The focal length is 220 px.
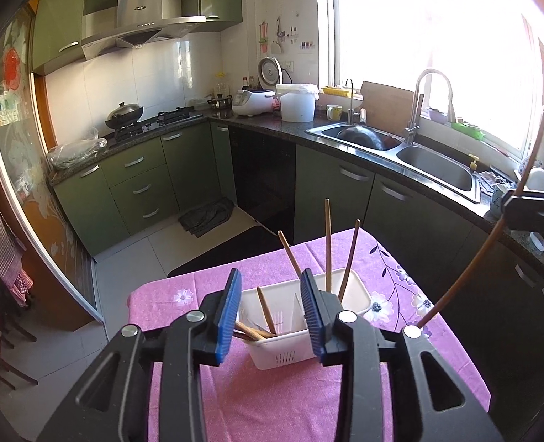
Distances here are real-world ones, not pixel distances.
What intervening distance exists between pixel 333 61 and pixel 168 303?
1659 millimetres

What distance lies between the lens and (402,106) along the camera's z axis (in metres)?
0.909

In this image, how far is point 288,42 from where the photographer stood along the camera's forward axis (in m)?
1.223

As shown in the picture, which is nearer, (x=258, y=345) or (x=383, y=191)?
(x=258, y=345)

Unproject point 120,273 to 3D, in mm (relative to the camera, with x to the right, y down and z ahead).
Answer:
(-1101, 383, 1283)

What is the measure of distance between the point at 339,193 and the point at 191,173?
1.195 meters

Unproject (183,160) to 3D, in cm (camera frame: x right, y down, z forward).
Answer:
(-66.3, -45.5, 151.3)

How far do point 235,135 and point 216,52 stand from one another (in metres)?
1.210

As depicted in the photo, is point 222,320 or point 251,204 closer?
point 222,320

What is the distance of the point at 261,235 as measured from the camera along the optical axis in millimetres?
1564

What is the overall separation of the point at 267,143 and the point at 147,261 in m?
1.162

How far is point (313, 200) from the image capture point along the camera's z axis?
1.040 m

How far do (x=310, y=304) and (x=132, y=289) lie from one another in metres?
1.506

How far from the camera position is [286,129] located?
1.015 m

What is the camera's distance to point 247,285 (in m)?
0.420

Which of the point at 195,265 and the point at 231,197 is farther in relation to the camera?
the point at 231,197

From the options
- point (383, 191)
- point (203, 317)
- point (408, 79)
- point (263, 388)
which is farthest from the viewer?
point (408, 79)

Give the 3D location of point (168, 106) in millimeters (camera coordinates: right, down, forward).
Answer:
(-949, -1047, 1648)

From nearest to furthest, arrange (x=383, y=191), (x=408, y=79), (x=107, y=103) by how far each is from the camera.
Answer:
(x=383, y=191), (x=408, y=79), (x=107, y=103)

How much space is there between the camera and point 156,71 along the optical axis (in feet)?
4.583

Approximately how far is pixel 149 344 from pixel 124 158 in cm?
153.6

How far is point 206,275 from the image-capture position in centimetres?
44.0

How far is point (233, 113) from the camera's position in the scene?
143.7cm
